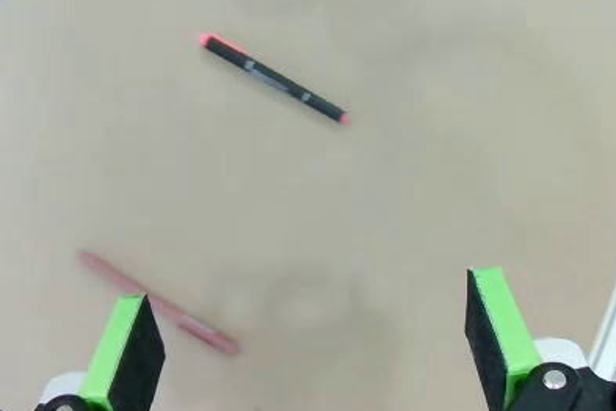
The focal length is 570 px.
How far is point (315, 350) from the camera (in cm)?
40.2
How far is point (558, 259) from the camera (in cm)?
41.3
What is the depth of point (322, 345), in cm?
40.3
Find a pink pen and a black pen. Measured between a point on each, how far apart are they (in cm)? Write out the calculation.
Pink pen: pixel (195, 327), depth ~ 40.0 cm
Black pen: pixel (229, 52), depth ~ 45.4 cm
Difference across the image ~ 21.0 cm
Depth difference = 45.4 - 40.0 = 5.4 cm
Distance = sqrt(difference across the image**2 + depth difference**2) = sqrt(21.0**2 + 5.4**2) = 21.7 cm
